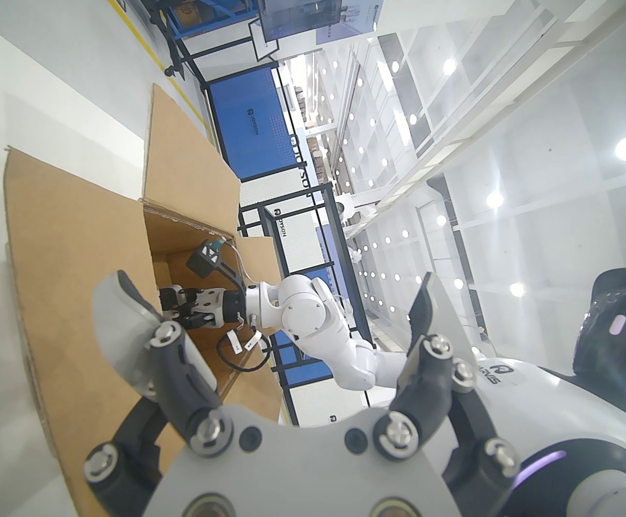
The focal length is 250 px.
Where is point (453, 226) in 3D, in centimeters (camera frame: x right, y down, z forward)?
(283.6, -65.2, 504.0)

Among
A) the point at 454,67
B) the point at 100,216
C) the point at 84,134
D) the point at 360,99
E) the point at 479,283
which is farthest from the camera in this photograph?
the point at 360,99

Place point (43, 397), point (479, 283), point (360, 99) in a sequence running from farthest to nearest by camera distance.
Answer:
1. point (360, 99)
2. point (479, 283)
3. point (43, 397)

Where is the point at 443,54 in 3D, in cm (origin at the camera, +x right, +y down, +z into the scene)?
(220.2, -344.2, 409.8)

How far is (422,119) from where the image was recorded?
15.738 feet

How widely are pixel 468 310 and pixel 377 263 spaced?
2355 mm

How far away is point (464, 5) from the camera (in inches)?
115.86

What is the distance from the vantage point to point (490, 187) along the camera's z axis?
4321mm

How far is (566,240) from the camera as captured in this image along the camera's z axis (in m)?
3.53

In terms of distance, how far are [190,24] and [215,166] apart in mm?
3260

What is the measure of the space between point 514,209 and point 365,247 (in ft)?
10.77

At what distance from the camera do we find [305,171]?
3.51 metres

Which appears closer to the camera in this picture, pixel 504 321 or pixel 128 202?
pixel 128 202

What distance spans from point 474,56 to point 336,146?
9.947 feet

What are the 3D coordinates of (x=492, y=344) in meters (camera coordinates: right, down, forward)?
(3.457, 1.642, 4.694)

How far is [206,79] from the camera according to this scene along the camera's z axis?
3.40 metres

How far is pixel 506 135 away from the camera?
3988 mm

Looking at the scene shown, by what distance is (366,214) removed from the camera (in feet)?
20.80

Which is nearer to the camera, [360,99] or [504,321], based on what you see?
[504,321]

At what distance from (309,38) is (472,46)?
2.74 m

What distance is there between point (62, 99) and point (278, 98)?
375.5 centimetres

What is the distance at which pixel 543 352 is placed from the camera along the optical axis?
3981 mm

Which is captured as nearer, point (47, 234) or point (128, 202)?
point (47, 234)
